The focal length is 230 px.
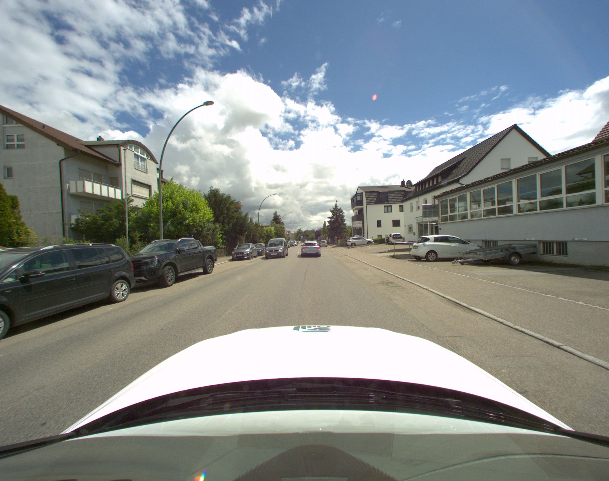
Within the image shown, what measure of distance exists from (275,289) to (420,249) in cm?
998

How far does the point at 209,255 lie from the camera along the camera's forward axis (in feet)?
39.7

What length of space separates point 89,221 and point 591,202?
29499 millimetres

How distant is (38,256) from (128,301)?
2271 mm

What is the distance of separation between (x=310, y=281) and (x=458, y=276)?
205 inches

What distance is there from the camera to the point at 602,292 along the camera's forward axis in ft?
16.9

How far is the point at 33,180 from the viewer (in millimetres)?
18312

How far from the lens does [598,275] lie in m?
6.98

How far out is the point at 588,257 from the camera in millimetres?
8933

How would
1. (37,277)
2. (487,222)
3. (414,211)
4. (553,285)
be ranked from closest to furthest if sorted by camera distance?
(37,277) → (553,285) → (487,222) → (414,211)

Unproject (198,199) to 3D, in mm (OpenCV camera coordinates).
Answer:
(-9626, -3436, 19899)

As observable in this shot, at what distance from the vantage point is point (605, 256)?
8456 mm

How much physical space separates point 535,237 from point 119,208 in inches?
1074

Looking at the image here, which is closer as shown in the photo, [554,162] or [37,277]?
[37,277]

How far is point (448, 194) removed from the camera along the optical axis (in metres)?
17.4

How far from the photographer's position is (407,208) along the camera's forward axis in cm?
3695

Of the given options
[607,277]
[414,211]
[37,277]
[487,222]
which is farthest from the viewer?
[414,211]

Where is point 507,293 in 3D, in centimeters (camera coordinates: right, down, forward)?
(481, 130, 550)

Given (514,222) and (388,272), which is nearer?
(388,272)

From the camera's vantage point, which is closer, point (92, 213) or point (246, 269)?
point (246, 269)

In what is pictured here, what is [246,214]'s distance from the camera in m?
26.6

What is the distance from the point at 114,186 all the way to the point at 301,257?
64.9ft

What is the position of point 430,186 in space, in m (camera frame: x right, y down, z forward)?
(16.89, -7.29, 31.65)
